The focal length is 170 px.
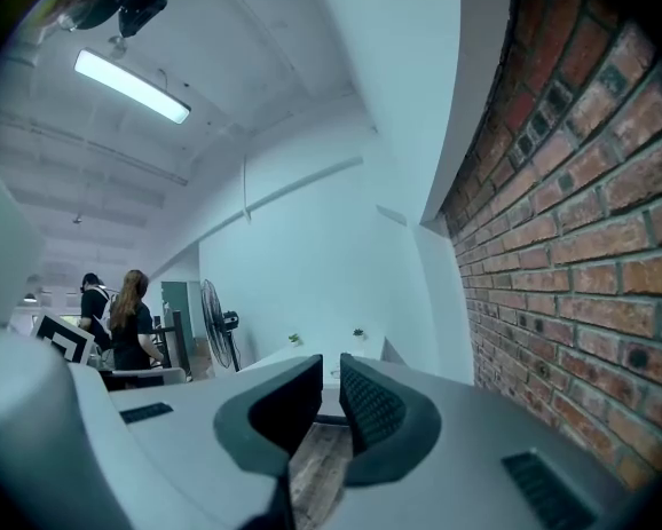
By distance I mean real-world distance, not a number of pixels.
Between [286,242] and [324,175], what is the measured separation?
25.69 inches

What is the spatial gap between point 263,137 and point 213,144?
2.660ft

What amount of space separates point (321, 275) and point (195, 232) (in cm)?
193.0

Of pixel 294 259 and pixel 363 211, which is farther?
pixel 294 259

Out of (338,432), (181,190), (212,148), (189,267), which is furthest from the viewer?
(189,267)

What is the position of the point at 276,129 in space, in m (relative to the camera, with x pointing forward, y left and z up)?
(1.603, 0.603, 1.492)

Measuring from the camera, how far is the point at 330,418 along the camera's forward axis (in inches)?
45.46

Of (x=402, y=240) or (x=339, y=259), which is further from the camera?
(x=339, y=259)

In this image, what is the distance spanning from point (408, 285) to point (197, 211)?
2.674 metres

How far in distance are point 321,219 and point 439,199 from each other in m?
0.884

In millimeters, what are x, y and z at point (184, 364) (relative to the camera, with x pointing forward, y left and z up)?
(2138, 2449, -1637)

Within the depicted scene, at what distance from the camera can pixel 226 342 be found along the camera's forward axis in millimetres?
1282

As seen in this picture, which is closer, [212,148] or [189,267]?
[212,148]

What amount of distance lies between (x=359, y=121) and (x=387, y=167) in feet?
2.110

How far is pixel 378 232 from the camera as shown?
1181 millimetres

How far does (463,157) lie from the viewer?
406mm

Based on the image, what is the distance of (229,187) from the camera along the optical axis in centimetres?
177.4

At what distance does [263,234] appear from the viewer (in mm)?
1560

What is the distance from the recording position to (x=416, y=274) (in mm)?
1030

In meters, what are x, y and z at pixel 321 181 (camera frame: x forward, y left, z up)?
(1.396, 0.084, 0.712)

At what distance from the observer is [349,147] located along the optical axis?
1.262 m

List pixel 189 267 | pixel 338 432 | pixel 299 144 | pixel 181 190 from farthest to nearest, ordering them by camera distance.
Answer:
1. pixel 189 267
2. pixel 181 190
3. pixel 299 144
4. pixel 338 432

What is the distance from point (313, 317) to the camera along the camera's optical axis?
129.2 cm
